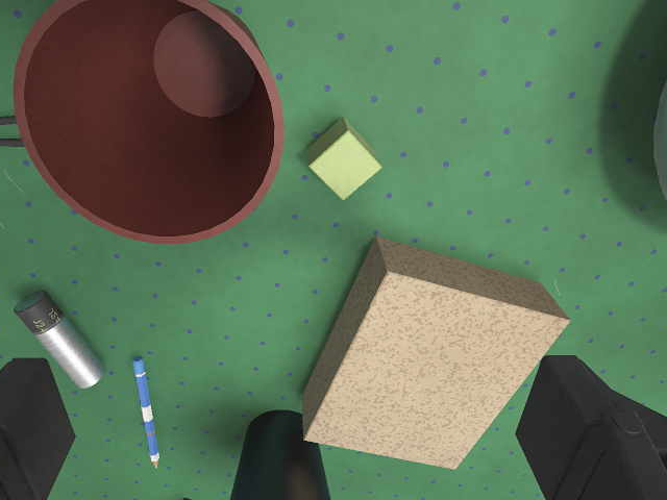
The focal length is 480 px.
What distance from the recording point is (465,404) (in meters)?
0.317

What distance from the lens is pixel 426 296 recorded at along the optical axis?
0.882ft

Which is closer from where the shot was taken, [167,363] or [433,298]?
[433,298]

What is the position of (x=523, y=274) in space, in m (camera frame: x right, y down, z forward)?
(0.122, 0.016, 0.317)

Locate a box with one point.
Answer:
[425, 355]

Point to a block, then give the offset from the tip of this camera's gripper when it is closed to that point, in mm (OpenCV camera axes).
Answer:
(343,158), offset (13, -80, 128)

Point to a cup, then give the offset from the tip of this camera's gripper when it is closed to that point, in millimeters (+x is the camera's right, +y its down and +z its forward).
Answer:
(149,115), offset (-75, -96, 103)

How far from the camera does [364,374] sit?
296mm

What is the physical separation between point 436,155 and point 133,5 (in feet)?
0.562

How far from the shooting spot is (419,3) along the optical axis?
0.754ft

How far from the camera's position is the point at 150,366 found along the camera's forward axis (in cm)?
33.2

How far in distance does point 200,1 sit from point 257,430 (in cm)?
30.2

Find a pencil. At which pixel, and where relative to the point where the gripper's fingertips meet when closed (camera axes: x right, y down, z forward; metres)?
(146,408), offset (-0.129, 0.083, 0.233)

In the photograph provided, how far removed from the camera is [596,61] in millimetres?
252

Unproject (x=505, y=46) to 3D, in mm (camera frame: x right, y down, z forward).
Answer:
(85, -101, 244)

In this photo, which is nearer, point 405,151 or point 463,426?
point 405,151

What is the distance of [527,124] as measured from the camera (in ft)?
0.871

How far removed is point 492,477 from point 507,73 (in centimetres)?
34.2

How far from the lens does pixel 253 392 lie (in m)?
0.353

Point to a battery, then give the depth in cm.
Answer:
(60, 339), 29.0 cm

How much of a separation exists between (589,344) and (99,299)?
1.112ft
